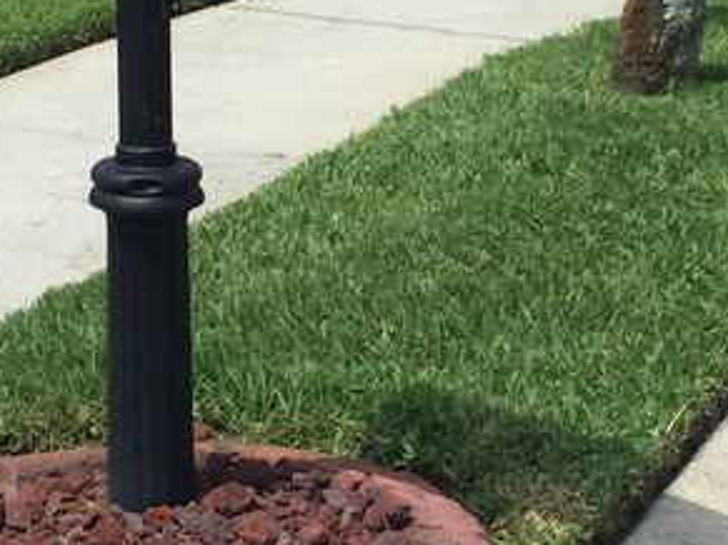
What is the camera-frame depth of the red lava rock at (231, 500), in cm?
398.8
